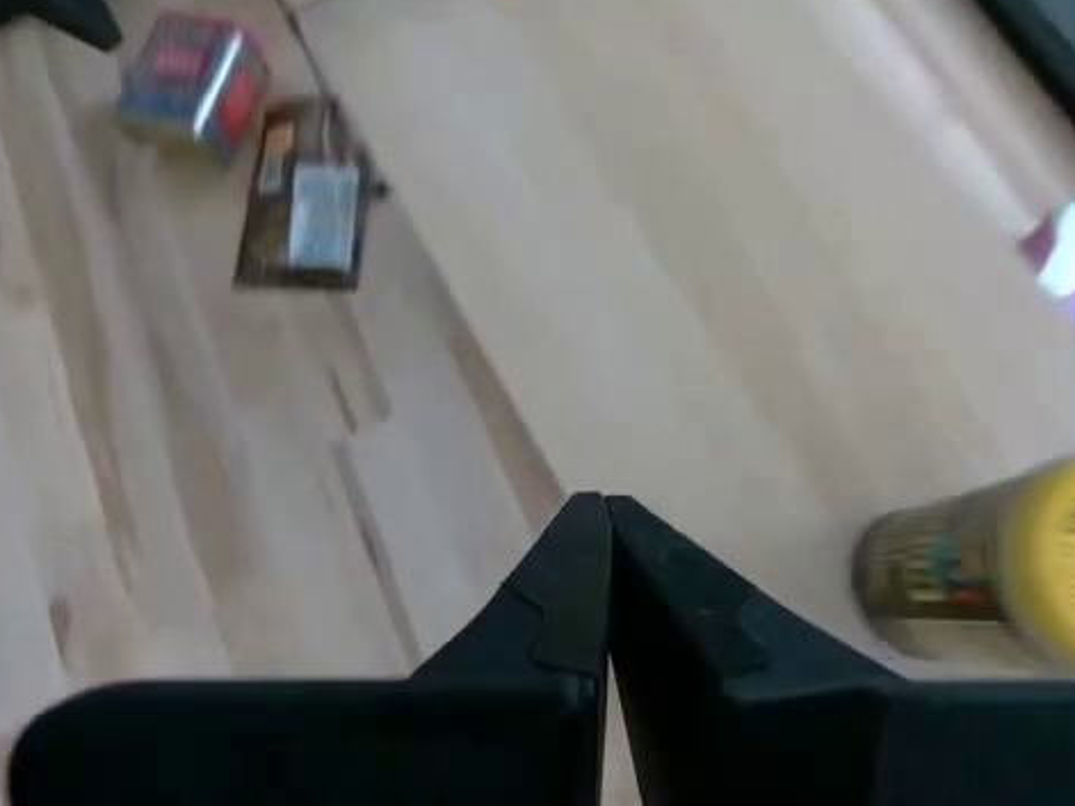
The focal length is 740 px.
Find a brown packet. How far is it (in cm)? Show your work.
Position in the image: (302, 245)
Opposite edges: (253, 188), (368, 205)
Span in pixels = sqrt((368 - 253)^2 + (205 - 188)^2) = 116 px
Physical span ≈ 7.7 cm
Depth = focal length * physical span / span in pixels = 740 * 7.7 / 116 = 49.1 cm
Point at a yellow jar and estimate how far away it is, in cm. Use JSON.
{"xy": [1073, 569], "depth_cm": 14.6}
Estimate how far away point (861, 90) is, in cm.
30.1
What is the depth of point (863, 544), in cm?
25.2
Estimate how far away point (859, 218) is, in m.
0.29
